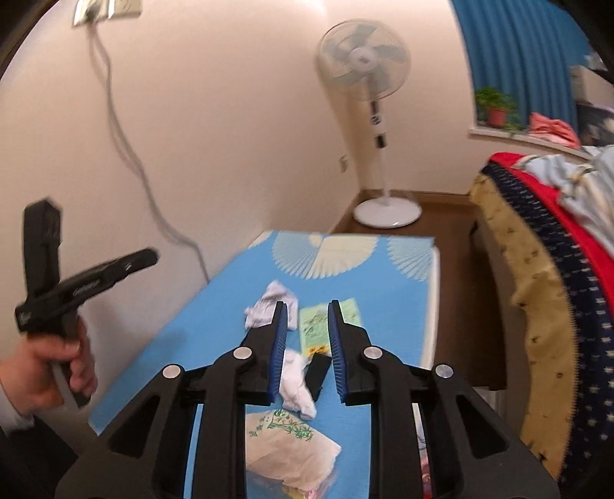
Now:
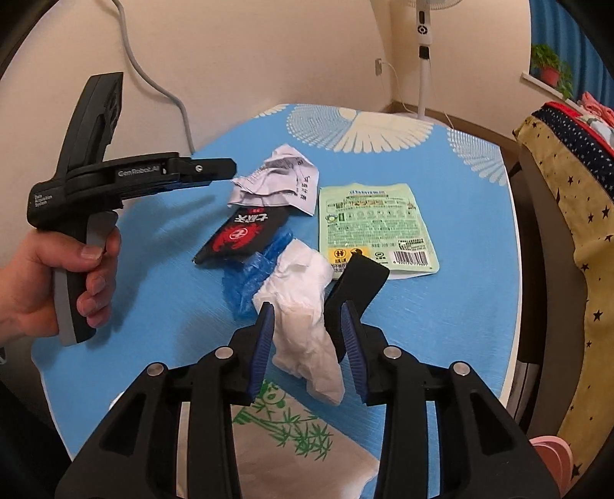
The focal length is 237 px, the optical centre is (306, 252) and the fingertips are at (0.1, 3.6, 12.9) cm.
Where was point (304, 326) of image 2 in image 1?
[295, 385]
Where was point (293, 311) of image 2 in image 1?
[288, 380]
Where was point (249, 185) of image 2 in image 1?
[256, 315]
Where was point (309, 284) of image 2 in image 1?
[295, 369]
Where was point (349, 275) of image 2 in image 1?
[314, 362]
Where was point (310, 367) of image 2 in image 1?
[299, 402]
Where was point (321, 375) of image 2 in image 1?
[305, 405]
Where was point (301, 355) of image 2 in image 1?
[294, 398]
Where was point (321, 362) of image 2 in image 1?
[304, 400]
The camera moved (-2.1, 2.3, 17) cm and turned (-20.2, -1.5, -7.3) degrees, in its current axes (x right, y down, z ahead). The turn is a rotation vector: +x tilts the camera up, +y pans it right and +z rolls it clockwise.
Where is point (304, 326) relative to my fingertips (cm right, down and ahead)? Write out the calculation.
Match in image 1: (295, 385)
Lens distortion: too large to triangulate
Depth ≈ 12.4 cm
Right of the camera = (x − centre x) × depth ÷ focal length = (304 − 306) × 12.4 ÷ 237 = -0.1 cm
Down from the camera = (y − centre y) × depth ÷ focal length = (326 − 252) × 12.4 ÷ 237 = 3.9 cm
From the fingertips = (right, down, depth) − fingertips = (-0.1, 3.9, 12.4) − (0.1, 3.6, 12.9) = (-0.2, 0.3, -0.5) cm
Would closing now pinch that exact spot? yes
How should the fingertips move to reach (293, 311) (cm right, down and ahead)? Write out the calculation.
Match in image 1: (288, 380)
Lens distortion: too large to triangulate
Depth ≈ 12.8 cm
Right of the camera = (x − centre x) × depth ÷ focal length = (293 − 306) × 12.8 ÷ 237 = -0.7 cm
Down from the camera = (y − centre y) × depth ÷ focal length = (311 − 252) × 12.8 ÷ 237 = 3.2 cm
From the fingertips = (right, down, depth) − fingertips = (-0.7, 3.2, 12.8) − (0.1, 3.6, 12.9) = (-0.8, -0.4, -0.1) cm
Would closing now pinch that exact spot? yes
